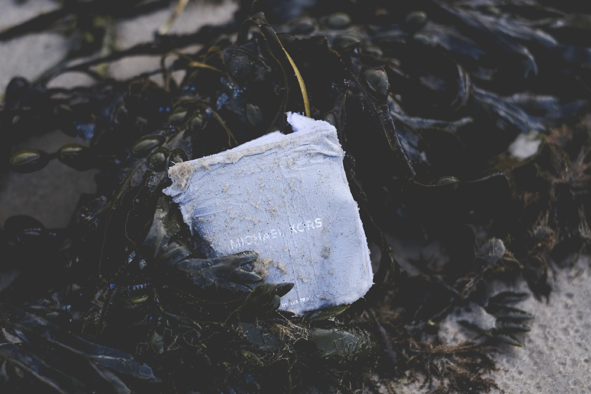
Depth order question: does point (202, 264) come after point (479, 283) going away from the camera? Format: JSON
=> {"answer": false}
Give the depth of the white fabric pouch @ (283, 212) relative to the camera. Use mm. No need to be exact. Format: JSON
=> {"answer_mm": 245}
what is distance of point (117, 250) to the camera
Use mm. No need to be exact. Format: JSON
=> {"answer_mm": 255}
For this image, is point (471, 123) less than 740 mm away from the camera? Format: JSON
=> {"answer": true}
